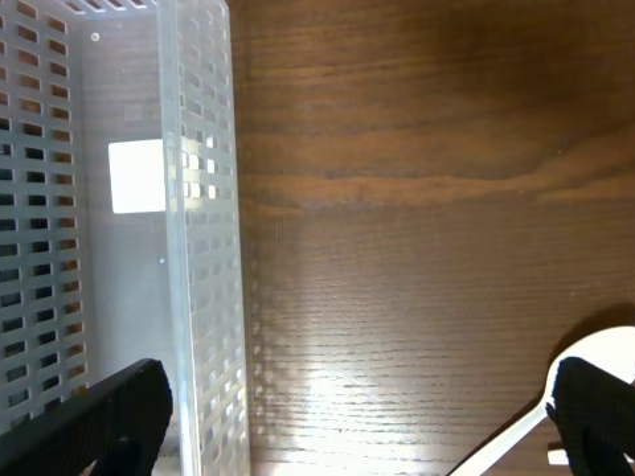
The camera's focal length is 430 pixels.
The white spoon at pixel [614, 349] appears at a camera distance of 9 inches.
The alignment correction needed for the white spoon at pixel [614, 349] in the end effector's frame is 6 inches to the right and 3 inches down.
